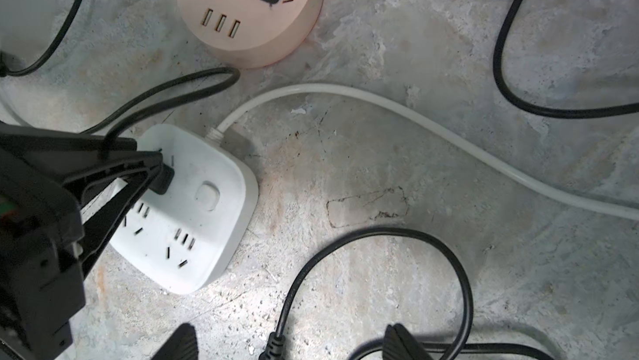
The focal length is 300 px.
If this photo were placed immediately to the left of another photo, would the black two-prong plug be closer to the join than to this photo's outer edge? no
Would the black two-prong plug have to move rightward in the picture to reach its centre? yes
